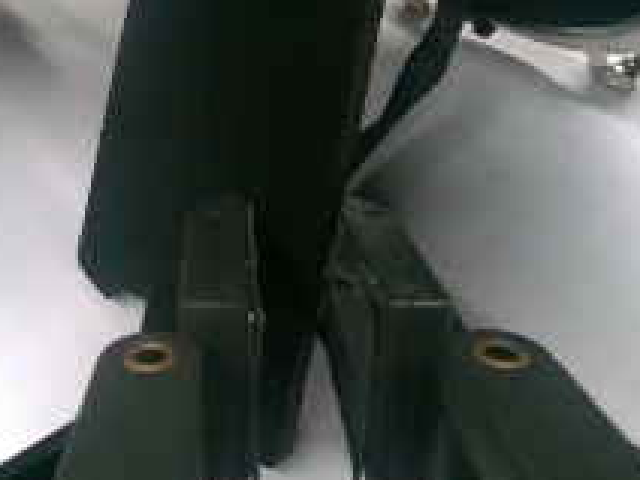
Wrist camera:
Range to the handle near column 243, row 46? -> 3.6in
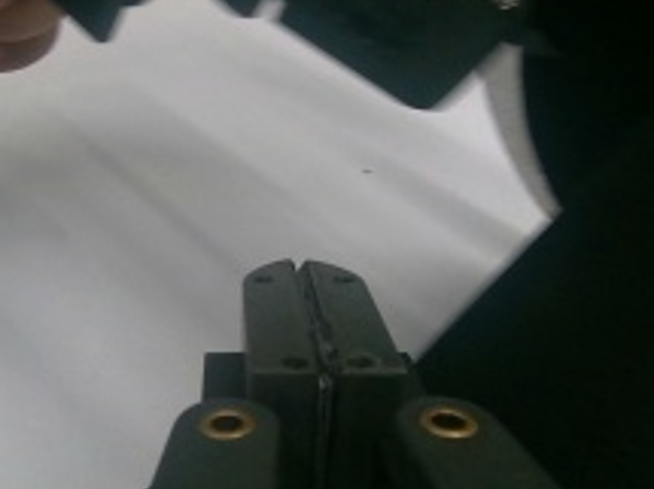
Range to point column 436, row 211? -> 8.8in
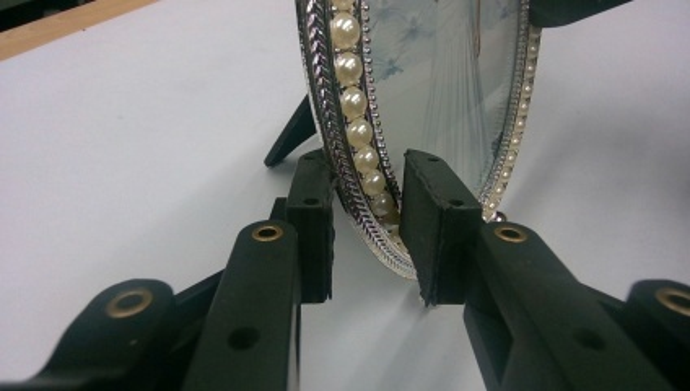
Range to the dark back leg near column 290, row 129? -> 7.4in
